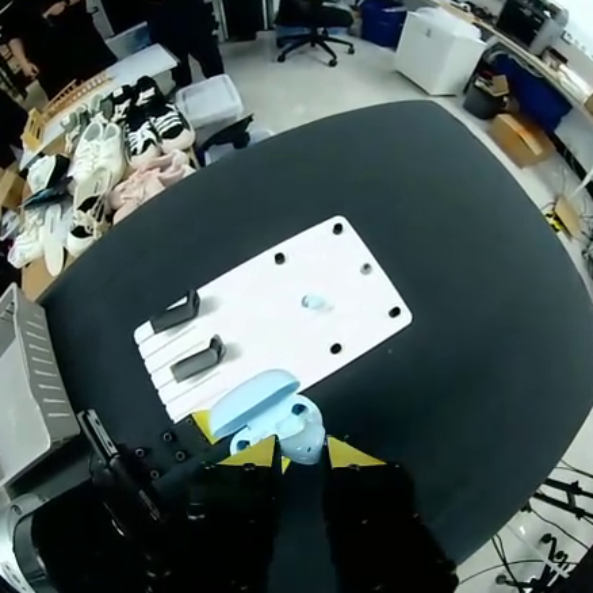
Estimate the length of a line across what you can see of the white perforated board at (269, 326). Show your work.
Physical span ~ 15.6 cm
Opposite edges: (236, 269), (304, 387)
Span in the image = sqrt((304 - 236)**2 + (387 - 269)**2) = 136 px
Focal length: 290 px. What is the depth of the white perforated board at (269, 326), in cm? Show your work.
Depth = focal length * physical span / span in the image = 290 * 15.6 / 136 = 33.3 cm
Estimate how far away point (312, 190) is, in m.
0.35
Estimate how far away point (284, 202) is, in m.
0.35
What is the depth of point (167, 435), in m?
0.13
